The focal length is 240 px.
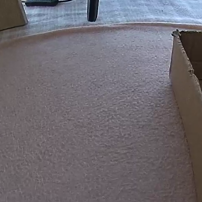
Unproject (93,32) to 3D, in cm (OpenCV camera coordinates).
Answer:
(-0.6, -10.2, 34.6)

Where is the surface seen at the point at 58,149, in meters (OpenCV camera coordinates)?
(-0.040, 0.046, 0.217)

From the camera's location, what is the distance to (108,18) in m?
0.379

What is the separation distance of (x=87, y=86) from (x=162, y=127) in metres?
0.095

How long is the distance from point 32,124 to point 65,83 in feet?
0.216

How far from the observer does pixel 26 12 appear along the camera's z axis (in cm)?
42.9

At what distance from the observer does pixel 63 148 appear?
218mm

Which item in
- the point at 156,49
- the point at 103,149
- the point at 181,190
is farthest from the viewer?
the point at 156,49

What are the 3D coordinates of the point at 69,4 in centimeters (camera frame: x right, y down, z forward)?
(-4.7, -18.7, 42.8)

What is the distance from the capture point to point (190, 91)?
195 millimetres

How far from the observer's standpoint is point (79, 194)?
187 mm

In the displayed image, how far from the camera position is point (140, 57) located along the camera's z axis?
300 mm

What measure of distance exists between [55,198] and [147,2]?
0.378 metres

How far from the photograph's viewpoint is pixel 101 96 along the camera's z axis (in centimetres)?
25.8

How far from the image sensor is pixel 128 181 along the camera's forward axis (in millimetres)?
193

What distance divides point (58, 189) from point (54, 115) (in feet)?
0.272

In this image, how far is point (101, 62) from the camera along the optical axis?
0.297 meters

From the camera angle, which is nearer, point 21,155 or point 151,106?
point 21,155

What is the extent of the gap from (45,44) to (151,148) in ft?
0.706

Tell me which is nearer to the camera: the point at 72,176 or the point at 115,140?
the point at 72,176

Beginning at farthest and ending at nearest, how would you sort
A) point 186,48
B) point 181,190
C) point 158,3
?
point 158,3 → point 186,48 → point 181,190

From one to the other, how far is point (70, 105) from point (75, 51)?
9.8 centimetres
